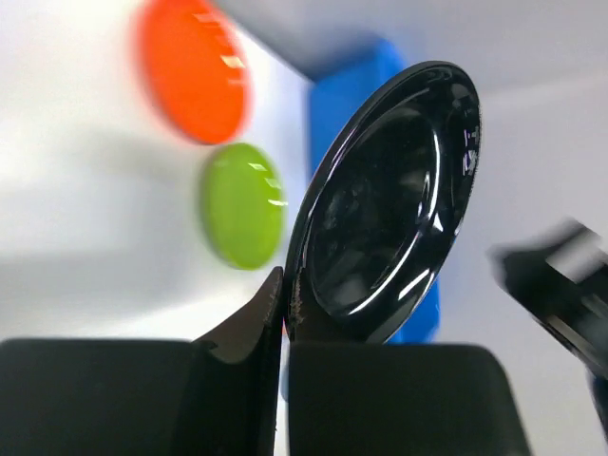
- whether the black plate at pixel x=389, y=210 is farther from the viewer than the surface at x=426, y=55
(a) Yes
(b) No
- (b)
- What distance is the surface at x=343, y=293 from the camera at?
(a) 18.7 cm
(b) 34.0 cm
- (a)
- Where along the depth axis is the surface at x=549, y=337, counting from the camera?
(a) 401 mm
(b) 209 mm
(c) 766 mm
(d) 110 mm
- (c)
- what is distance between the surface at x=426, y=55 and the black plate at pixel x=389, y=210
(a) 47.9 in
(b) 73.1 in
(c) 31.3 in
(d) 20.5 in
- (d)
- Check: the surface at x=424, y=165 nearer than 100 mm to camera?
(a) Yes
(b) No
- (b)
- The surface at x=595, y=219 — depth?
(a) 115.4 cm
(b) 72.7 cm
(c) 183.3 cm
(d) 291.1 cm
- (b)
